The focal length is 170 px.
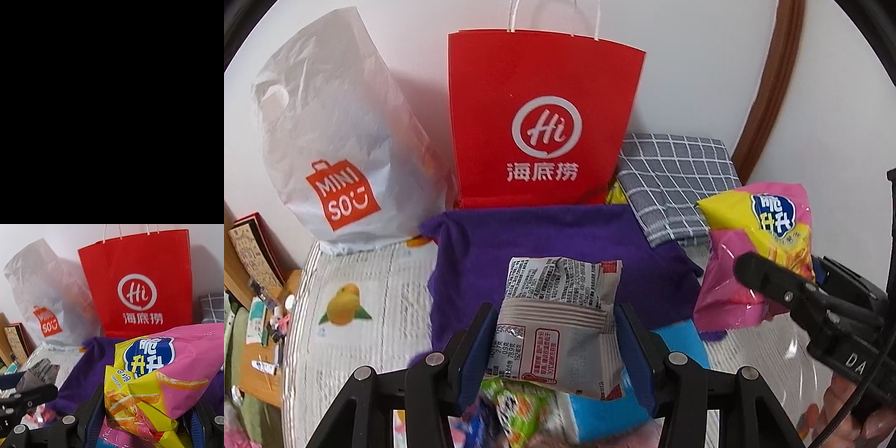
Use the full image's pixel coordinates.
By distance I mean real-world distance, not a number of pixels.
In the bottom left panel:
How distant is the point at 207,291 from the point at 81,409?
17.62 inches

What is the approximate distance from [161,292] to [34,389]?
28.5 centimetres

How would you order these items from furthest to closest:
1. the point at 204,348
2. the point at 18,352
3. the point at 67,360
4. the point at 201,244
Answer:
the point at 18,352, the point at 67,360, the point at 201,244, the point at 204,348

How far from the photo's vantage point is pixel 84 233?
0.438 meters

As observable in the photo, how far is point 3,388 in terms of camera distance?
0.176 m

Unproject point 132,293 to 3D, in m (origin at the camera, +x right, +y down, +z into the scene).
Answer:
(0.041, -0.090, 0.355)

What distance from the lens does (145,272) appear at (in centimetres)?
31.5

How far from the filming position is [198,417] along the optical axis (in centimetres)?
6.9

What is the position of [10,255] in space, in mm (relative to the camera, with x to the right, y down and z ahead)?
(-458, -342, 592)

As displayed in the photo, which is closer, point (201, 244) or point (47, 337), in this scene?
point (201, 244)

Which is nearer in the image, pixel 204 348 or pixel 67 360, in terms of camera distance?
pixel 204 348

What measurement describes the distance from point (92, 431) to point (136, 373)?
0.129 ft

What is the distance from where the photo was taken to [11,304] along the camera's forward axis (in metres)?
0.773

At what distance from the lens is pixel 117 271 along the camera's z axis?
1.103 feet

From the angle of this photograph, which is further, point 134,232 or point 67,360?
point 67,360

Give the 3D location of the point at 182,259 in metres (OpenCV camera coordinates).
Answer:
(0.123, -0.142, 0.274)

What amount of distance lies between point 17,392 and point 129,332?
0.329 metres

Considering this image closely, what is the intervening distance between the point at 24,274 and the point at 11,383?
0.278 m

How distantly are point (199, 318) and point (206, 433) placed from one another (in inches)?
15.60

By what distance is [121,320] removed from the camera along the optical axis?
0.417m

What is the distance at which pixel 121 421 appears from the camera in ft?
0.286

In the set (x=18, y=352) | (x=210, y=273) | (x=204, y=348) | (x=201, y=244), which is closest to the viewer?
(x=204, y=348)

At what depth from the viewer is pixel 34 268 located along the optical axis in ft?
1.177
